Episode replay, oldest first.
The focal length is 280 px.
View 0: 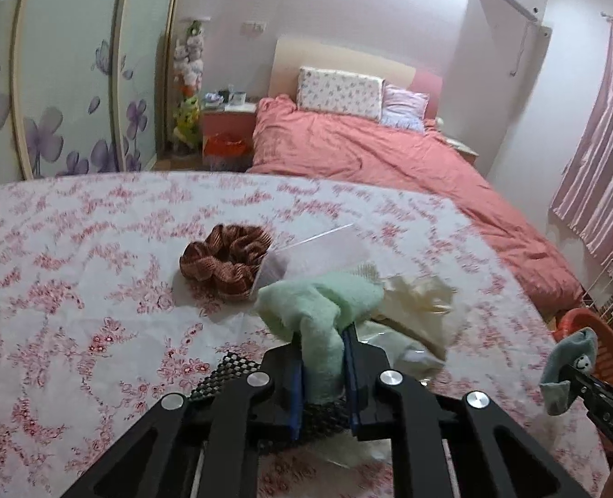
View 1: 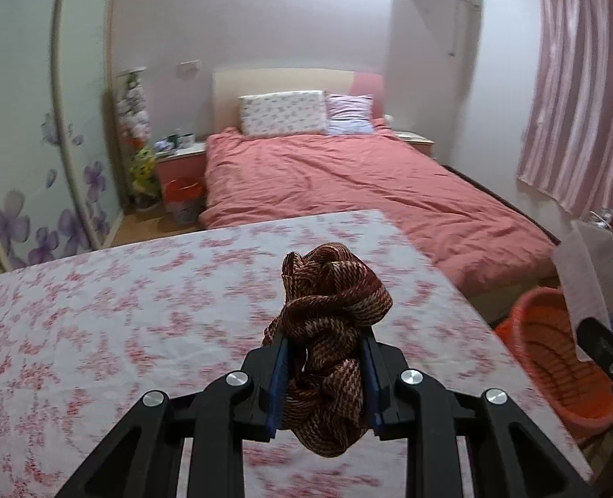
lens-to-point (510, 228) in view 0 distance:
1066 millimetres
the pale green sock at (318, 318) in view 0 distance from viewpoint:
95 millimetres
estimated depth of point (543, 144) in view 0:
1968 millimetres
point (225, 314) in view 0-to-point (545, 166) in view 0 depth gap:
1759 millimetres
